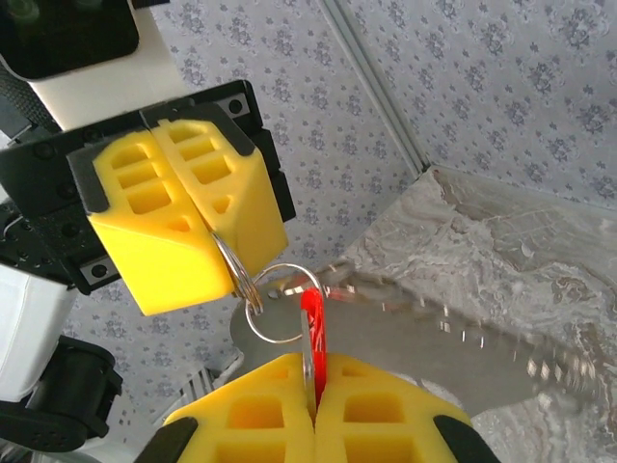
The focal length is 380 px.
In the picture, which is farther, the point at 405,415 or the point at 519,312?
the point at 519,312

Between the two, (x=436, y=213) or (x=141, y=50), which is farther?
(x=436, y=213)

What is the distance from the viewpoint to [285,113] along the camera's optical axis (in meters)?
0.778

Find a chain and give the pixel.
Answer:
(463, 327)

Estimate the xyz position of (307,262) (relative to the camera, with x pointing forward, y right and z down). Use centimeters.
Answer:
(92.4, -0.7, 7.6)

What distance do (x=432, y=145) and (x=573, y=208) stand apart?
0.340 metres

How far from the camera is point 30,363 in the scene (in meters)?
0.320

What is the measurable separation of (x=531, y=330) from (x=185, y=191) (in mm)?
569

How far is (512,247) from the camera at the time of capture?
2.082 ft

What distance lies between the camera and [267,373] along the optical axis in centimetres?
8.1

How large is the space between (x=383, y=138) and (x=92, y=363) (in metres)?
0.739

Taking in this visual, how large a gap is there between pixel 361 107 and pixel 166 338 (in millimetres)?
672

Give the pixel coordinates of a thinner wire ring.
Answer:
(281, 305)

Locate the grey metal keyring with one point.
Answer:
(231, 265)

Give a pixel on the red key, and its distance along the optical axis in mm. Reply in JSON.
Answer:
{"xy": [315, 323], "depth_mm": 76}

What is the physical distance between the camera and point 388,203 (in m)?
0.973

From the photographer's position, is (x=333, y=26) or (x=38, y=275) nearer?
(x=38, y=275)

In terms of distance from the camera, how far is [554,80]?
1.655 feet

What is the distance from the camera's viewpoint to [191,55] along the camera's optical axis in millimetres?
670

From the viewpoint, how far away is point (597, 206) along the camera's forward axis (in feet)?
1.952

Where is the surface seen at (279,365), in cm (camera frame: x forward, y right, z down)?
(8.5, -0.7, 3.0)
